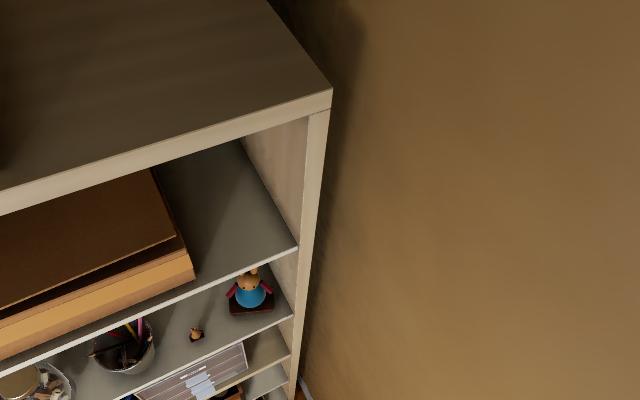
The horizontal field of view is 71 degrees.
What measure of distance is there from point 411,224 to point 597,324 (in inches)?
10.97

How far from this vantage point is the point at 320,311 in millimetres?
1326

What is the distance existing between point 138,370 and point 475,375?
64.1cm

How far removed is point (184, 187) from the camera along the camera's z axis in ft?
2.622

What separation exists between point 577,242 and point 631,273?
47 millimetres

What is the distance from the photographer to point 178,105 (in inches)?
17.73

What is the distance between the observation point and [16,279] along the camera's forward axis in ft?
1.832

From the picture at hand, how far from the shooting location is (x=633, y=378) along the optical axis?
1.276 ft

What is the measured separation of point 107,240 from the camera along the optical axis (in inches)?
23.20

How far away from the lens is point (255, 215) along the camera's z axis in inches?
30.60

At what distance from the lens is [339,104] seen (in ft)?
2.346

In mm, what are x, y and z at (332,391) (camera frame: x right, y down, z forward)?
(44, 675, 1592)

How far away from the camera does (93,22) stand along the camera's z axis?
0.514 meters

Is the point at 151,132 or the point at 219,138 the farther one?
the point at 219,138

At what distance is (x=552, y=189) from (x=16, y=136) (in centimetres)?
48.4

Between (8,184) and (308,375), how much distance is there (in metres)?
1.745

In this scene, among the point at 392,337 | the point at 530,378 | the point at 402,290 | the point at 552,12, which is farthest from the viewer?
the point at 392,337

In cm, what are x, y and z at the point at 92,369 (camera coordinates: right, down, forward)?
(-46.1, 34.4, 91.6)

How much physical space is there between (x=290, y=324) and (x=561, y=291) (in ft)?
2.531

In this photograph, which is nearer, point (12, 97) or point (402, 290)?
point (12, 97)

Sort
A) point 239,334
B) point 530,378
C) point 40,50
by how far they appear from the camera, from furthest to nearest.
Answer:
point 239,334 > point 530,378 > point 40,50

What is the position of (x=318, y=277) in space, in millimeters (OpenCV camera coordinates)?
(-4, 207, 1208)

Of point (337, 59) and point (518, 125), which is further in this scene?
point (337, 59)
